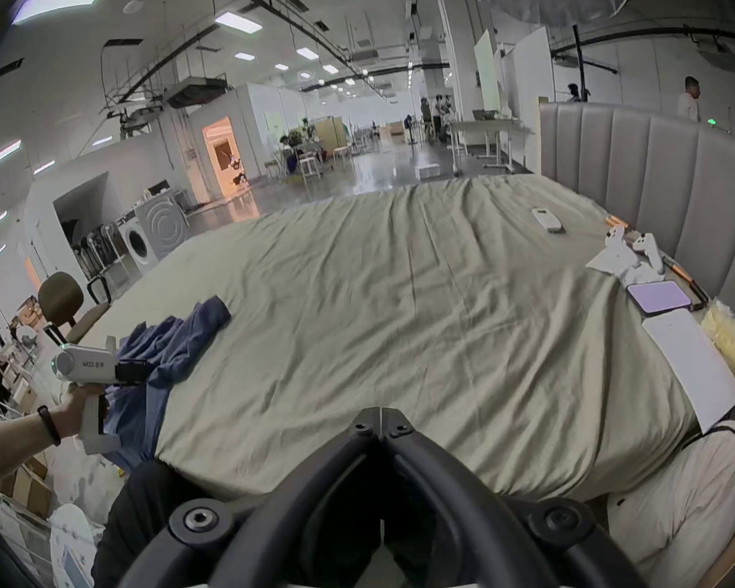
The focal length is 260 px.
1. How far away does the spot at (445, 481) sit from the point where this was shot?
It's about 0.059 m away.
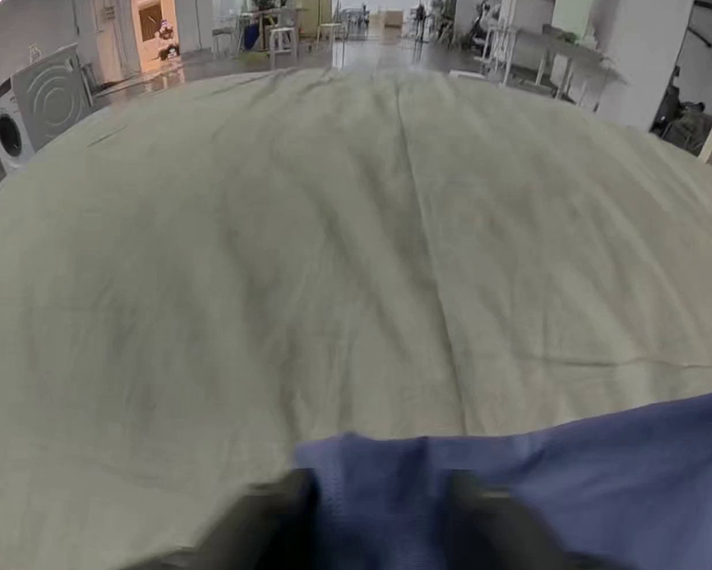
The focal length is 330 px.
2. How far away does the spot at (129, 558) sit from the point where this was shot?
It's about 0.070 m away.
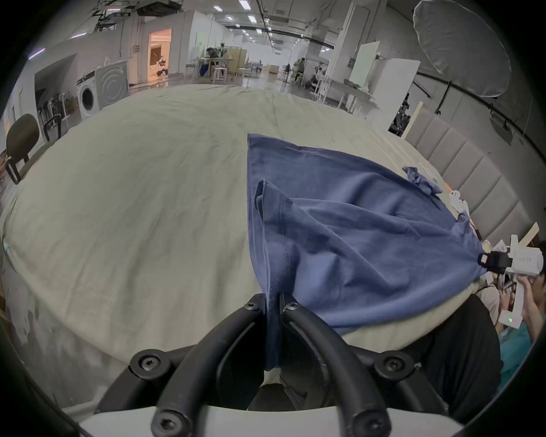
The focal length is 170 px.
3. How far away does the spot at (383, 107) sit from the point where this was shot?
It's about 2.172 m away.
